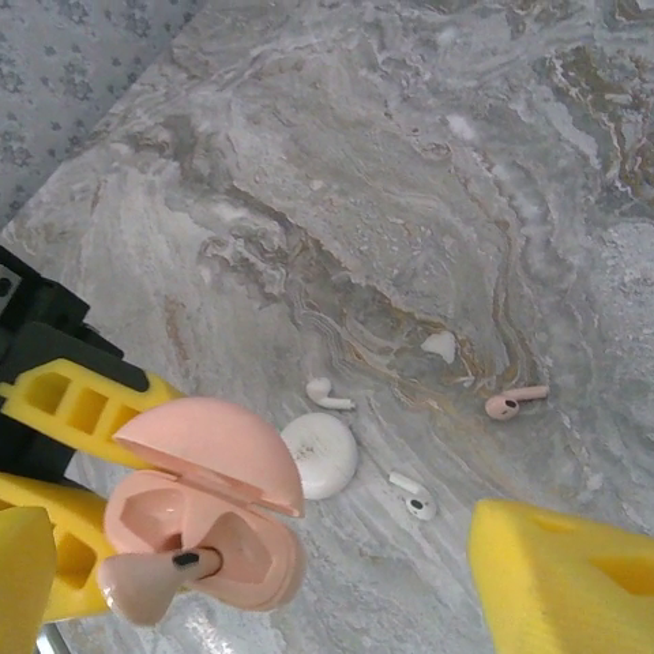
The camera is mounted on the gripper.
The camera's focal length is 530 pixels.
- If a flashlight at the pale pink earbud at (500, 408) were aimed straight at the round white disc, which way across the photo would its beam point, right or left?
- Left
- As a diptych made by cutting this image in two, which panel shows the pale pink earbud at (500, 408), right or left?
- Right
